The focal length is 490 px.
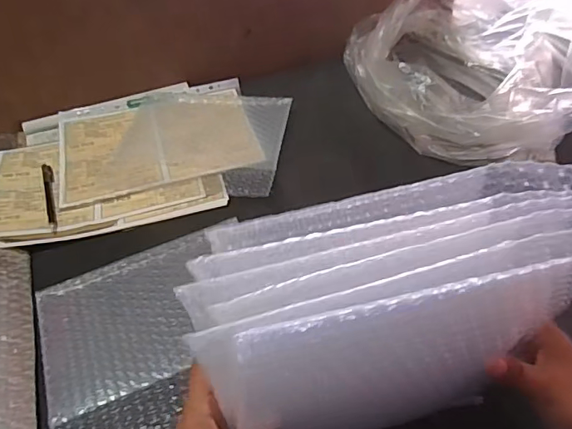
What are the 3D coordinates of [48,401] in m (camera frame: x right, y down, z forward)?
(-0.235, 0.186, 0.487)

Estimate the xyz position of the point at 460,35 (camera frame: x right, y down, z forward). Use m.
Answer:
(0.323, -0.332, 0.912)

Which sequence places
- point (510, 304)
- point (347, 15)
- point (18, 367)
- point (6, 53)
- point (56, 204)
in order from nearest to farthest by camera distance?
point (510, 304)
point (18, 367)
point (56, 204)
point (6, 53)
point (347, 15)

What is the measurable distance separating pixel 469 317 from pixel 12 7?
0.786 meters

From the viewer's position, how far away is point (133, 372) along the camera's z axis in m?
0.500

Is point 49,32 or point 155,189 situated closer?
point 155,189

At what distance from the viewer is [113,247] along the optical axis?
2.083 feet

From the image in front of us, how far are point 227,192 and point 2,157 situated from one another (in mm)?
374

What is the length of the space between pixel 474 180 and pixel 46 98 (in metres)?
0.749

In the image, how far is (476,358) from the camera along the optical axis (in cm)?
31.7

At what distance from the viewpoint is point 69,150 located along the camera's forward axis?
30.23 inches

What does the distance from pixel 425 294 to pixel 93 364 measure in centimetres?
39.5

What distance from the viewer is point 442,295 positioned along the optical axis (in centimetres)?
23.7

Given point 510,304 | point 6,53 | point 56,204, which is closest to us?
point 510,304

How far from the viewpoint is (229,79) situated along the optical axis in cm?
88.0

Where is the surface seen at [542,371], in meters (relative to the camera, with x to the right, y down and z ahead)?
(0.188, 0.115, 0.360)

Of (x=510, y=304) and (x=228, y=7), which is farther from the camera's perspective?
(x=228, y=7)

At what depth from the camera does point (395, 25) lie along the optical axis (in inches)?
32.47

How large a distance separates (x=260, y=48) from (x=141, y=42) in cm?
20.6

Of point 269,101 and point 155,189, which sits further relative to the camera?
point 269,101

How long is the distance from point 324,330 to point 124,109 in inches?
27.79

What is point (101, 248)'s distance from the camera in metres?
0.633

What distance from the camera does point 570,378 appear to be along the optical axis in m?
0.355
